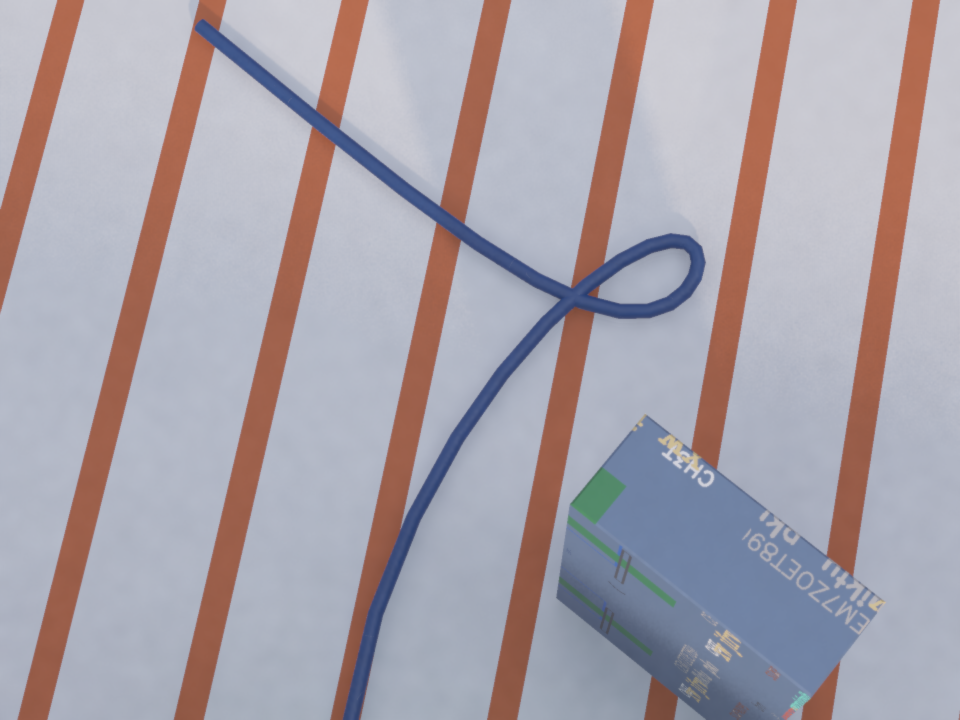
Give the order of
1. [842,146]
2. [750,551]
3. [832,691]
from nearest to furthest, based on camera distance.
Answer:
[750,551] → [832,691] → [842,146]

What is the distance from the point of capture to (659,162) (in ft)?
2.961

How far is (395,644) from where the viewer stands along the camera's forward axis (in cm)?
84.8

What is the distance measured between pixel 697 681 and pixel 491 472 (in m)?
0.133

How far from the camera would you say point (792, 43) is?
917mm

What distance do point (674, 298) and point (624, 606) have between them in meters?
0.165

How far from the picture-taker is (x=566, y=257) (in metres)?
0.891

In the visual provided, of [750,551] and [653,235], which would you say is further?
[653,235]

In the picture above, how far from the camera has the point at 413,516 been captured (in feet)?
2.808

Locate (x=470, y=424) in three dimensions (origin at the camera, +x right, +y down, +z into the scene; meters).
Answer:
(-0.004, 0.026, 0.866)

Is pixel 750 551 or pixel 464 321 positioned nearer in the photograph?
pixel 750 551

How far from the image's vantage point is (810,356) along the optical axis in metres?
0.879

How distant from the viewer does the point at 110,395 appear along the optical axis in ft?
2.878

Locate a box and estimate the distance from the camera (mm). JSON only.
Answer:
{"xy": [706, 583], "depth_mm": 674}

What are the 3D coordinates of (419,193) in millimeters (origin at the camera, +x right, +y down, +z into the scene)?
(-25, -69, 894)

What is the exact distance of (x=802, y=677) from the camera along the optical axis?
0.665 m

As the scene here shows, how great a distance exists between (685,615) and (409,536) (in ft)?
0.602

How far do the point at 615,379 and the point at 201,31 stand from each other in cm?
23.0
